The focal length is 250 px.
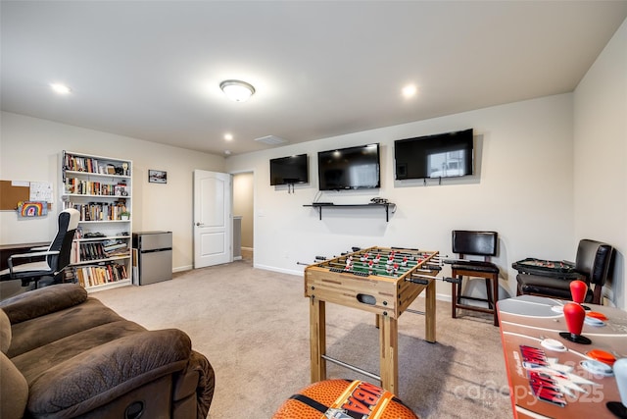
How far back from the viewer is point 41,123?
3594 millimetres

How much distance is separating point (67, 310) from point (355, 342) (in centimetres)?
223

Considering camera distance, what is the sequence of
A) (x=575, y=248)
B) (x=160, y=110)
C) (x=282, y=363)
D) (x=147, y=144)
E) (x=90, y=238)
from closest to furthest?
(x=282, y=363)
(x=575, y=248)
(x=160, y=110)
(x=90, y=238)
(x=147, y=144)

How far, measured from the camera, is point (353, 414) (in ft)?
3.04

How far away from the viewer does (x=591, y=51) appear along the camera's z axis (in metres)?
2.07

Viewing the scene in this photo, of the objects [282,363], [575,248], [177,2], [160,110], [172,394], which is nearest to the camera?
[172,394]

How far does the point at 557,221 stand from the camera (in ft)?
9.27

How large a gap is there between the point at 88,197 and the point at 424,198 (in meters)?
5.15

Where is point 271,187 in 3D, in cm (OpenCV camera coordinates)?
(-85, -44, 518)

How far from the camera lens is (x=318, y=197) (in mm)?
4586

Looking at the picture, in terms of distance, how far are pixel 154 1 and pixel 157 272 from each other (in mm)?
4010

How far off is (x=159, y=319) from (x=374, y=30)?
350 centimetres

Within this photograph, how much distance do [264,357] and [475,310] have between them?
2.31 metres

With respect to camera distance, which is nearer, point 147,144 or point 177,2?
point 177,2

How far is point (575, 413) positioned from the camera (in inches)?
22.9

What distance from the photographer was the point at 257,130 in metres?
4.05

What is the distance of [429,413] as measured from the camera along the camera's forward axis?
5.07 feet

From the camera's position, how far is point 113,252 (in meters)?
4.09

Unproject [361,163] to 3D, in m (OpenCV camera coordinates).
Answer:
(0.76, -0.72, 3.98)

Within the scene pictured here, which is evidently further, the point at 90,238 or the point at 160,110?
the point at 90,238

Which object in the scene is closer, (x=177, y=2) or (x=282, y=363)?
(x=177, y=2)

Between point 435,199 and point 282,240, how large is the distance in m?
2.85

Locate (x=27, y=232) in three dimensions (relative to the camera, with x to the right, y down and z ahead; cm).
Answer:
(-389, 31, 347)
